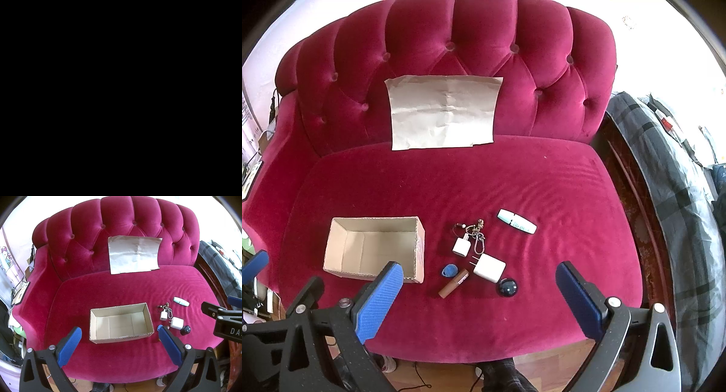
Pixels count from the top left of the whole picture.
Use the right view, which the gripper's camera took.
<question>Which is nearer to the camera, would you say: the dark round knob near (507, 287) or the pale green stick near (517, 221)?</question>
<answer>the dark round knob</answer>
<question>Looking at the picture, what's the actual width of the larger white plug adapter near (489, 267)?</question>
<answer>about 5.2 cm</answer>
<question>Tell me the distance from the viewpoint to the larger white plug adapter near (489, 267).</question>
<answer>about 34.3 cm</answer>
